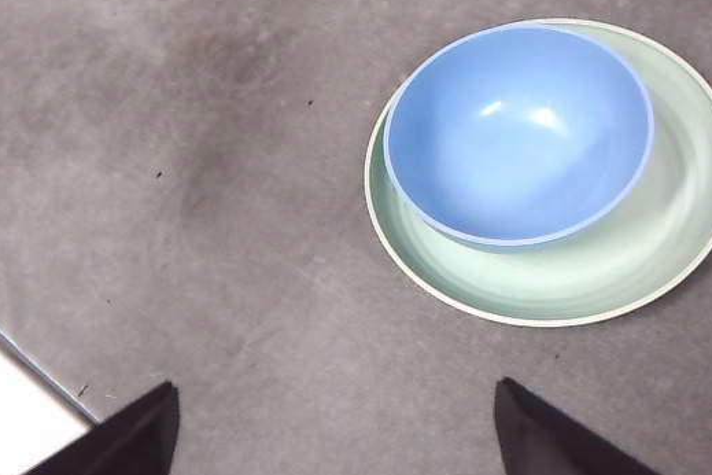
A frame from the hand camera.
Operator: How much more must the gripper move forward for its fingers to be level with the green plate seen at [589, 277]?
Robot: Approximately 8.2 inches
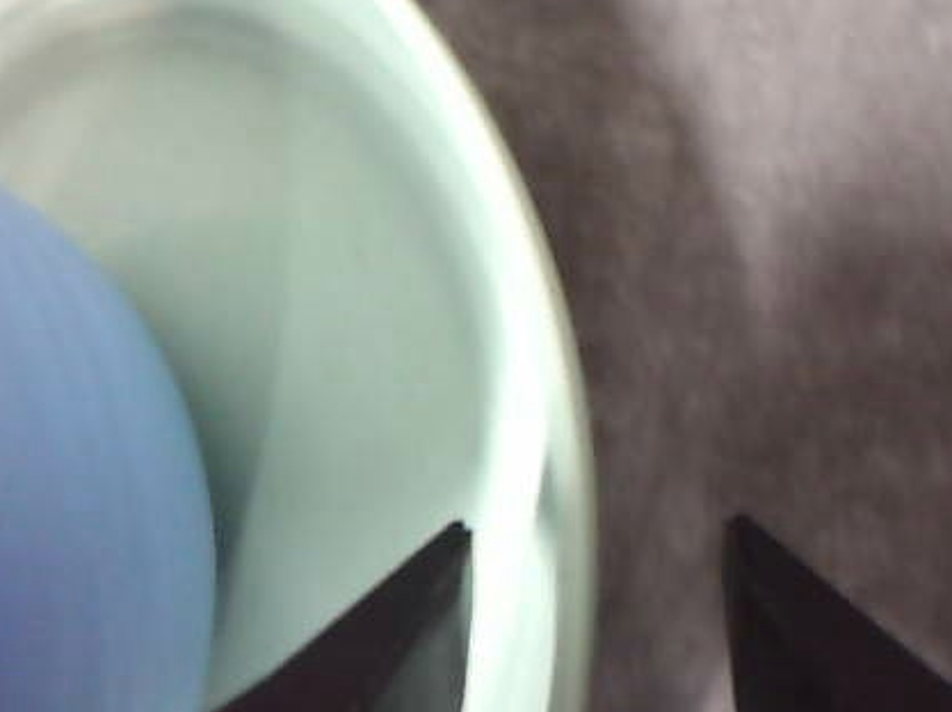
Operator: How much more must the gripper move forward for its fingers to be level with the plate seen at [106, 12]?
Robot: Approximately 2.8 inches
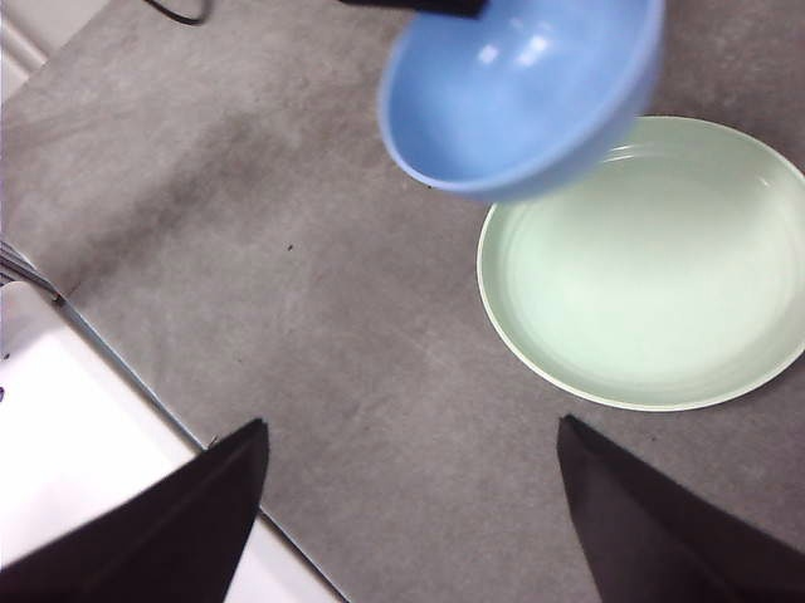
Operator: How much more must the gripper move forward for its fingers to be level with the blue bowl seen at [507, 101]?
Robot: Approximately 9.1 inches
